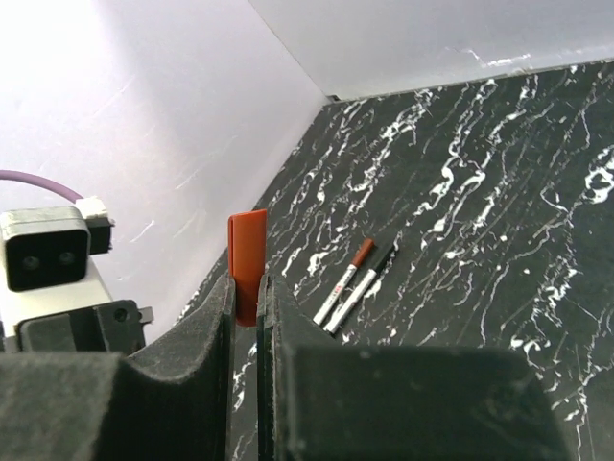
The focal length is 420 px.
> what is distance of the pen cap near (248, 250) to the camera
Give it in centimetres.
14.2
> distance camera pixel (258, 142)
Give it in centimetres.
86.1
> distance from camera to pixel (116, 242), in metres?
0.721
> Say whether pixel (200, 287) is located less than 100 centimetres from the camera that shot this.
yes
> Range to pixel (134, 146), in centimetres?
71.6
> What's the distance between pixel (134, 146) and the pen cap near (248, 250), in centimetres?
66.0
